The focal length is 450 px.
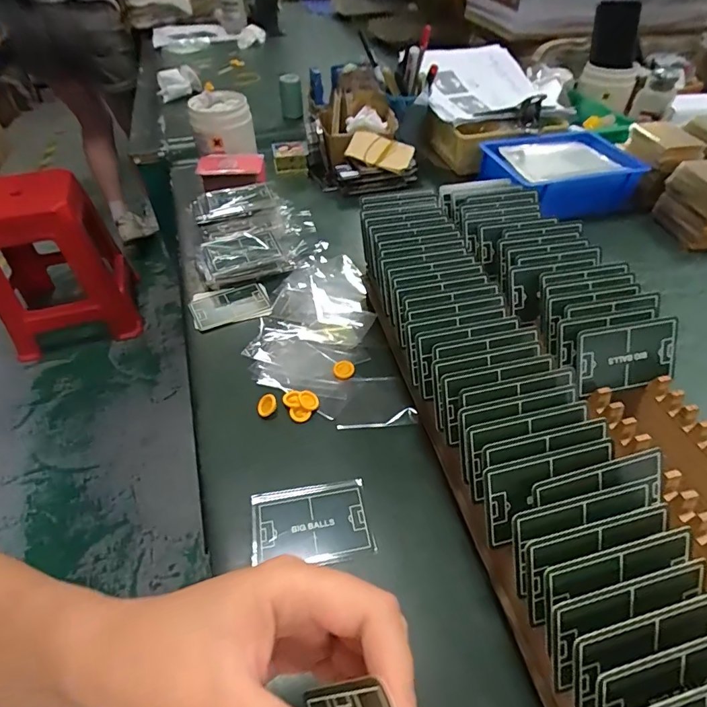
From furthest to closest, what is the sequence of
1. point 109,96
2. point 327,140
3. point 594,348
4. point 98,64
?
point 109,96, point 98,64, point 327,140, point 594,348

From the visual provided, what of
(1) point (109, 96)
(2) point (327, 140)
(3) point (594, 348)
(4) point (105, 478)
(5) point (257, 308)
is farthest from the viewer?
(1) point (109, 96)

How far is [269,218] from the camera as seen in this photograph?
588mm

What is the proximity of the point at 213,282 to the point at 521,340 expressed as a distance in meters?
0.355

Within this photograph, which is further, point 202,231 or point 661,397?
point 202,231

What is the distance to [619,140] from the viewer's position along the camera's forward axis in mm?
683

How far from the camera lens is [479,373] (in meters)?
0.302

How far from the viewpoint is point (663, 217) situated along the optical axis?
2.024 ft

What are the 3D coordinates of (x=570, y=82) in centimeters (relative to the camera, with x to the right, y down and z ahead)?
(41.5, -51.7, 85.1)

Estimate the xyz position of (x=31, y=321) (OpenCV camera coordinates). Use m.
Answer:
(-1.036, -0.102, 1.431)

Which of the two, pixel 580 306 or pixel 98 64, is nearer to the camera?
pixel 580 306

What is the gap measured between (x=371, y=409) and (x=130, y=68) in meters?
1.766

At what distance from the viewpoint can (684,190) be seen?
1.911 feet

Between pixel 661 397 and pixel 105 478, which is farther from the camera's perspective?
pixel 105 478

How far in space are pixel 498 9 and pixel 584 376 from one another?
1037 millimetres

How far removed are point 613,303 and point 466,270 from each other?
0.383ft

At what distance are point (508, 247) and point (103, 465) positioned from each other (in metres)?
1.224

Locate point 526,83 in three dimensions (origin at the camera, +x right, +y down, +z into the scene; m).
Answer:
(0.324, -0.506, 0.836)

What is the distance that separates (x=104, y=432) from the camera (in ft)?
4.266

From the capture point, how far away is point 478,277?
0.372m

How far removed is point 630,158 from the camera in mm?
652

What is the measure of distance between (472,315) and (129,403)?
1.287 metres

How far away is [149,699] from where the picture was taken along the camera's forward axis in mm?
154
